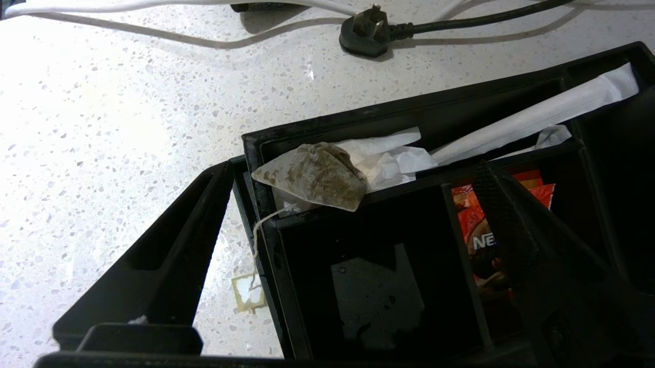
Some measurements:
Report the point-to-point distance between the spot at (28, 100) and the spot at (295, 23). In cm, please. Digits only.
18.8
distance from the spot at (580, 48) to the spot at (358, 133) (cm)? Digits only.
26.8
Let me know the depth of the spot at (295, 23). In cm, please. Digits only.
24.8
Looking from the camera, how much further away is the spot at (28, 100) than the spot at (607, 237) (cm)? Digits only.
6.6
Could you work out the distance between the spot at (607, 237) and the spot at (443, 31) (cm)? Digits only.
19.8
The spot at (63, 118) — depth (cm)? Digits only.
21.3
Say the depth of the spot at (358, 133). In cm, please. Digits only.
14.4
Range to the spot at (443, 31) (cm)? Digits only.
27.3
